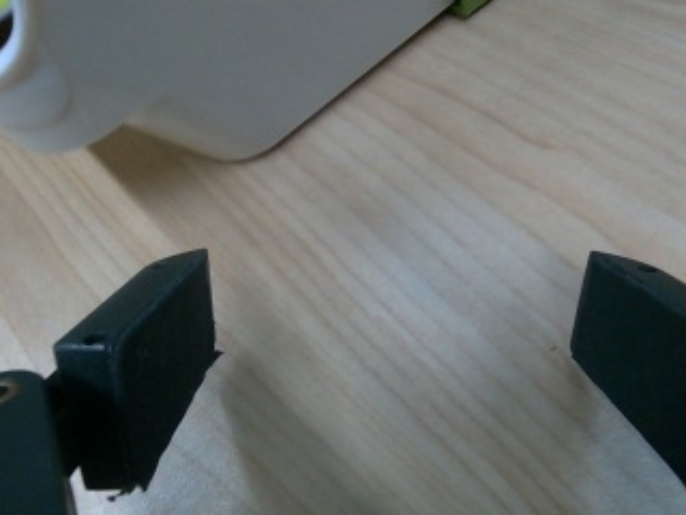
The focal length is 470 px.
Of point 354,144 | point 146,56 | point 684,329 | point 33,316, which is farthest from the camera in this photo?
point 354,144

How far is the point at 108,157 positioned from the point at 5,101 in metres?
0.065

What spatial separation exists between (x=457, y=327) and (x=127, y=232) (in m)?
0.092

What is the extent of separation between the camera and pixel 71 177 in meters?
0.141

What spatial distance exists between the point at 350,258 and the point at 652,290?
6.7cm

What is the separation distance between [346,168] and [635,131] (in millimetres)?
86

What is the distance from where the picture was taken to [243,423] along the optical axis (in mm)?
101

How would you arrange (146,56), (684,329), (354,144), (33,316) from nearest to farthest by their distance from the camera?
(684,329), (146,56), (33,316), (354,144)

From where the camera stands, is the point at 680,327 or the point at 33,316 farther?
the point at 33,316

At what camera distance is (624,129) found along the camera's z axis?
0.447ft

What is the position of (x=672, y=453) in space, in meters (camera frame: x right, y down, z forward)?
(0.048, 0.029, 0.068)

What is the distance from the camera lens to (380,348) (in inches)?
4.24

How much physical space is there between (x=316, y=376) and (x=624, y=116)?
119 mm

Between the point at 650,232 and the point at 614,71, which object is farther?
the point at 614,71

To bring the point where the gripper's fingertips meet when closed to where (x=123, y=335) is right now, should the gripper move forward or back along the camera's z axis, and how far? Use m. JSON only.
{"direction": "back", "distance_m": 0.050}

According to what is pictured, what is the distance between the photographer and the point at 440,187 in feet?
0.426

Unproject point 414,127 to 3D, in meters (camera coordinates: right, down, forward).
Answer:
(0.022, -0.040, 0.142)

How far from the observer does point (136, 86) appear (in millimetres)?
94

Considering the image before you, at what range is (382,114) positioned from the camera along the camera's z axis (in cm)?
14.6

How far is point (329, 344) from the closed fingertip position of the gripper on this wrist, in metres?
0.019

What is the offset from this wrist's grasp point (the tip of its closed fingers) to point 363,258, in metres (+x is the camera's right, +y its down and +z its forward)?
(-0.004, -0.006, 0.008)

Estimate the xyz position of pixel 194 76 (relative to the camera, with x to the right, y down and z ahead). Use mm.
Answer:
(-33, -40, 103)

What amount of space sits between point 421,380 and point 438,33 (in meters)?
0.124

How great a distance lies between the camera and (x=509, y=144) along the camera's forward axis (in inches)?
5.35

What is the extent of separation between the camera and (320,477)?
9.5 centimetres

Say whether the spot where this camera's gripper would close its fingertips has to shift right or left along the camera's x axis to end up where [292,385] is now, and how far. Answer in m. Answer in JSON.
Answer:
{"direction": "left", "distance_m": 0.021}

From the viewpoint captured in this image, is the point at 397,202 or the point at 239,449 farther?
the point at 397,202
